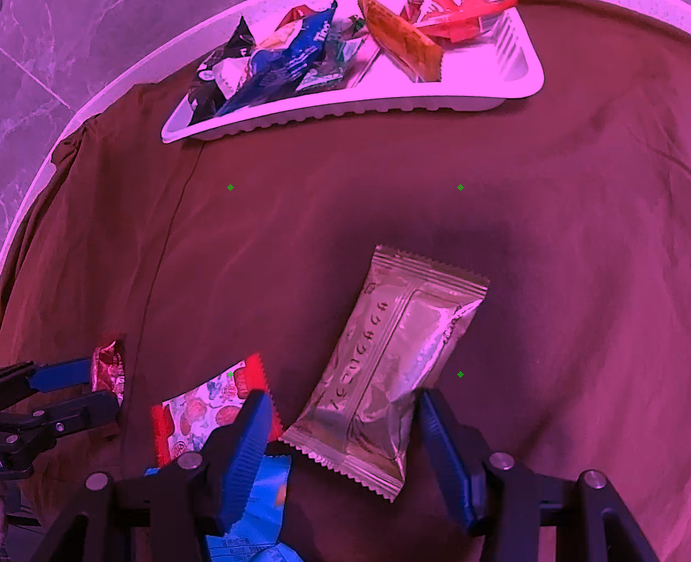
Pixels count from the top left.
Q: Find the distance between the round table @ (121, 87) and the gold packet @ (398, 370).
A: Roughly 56.1 centimetres
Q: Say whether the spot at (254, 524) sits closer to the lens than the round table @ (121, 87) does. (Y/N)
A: Y
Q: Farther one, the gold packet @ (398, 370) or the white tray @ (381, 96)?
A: The white tray
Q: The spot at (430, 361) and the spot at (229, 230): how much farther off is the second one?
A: Roughly 7.5 centimetres
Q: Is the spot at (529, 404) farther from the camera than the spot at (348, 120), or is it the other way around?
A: The spot at (348, 120)
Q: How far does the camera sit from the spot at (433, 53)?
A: Roughly 14.6 centimetres
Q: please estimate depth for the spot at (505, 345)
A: Roughly 11.7 centimetres
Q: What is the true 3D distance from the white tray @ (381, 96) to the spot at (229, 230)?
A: Roughly 11.6 centimetres
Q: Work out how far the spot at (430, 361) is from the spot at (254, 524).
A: Roughly 9.3 centimetres
